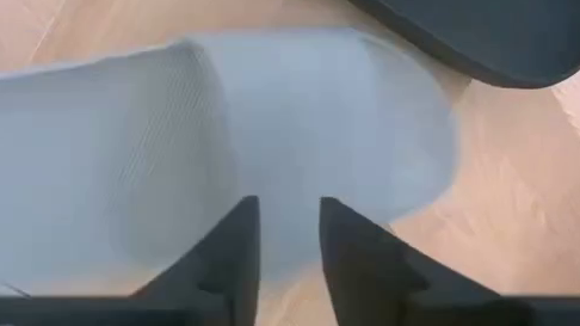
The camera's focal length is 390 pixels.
I'd like to know the distance between pixel 534,77 and pixel 32,200. I need it in inches. Tell me briefly.
About 9.4in, straight-line.
Estimate the distance that separates pixel 155,24 and pixel 71,8. I need it in inches. Tell me briefly.
Around 2.8in, point to point.
Report the depth value at pixel 419,136. I need it in inches. Tell me briefly.
Depth: 8.0in.
Tell me which of pixel 99,16 and pixel 71,8 sits nearer to the lens. Tell me briefly.
Going with pixel 99,16.
Checking: how far is pixel 99,16 from pixel 419,136, in inches? Tell me briefly.
About 6.5in apart.
Tell me the distance between the camera and pixel 32,200. I need it in inches. Tell me briefly.
About 7.1in from the camera.
Need depth of pixel 155,24 from the camera. I need it in inches. Tell me briefly.
7.0in.
What distance separates pixel 123,41 from the camera, in inches? Tell me briefly.
7.0in or so.
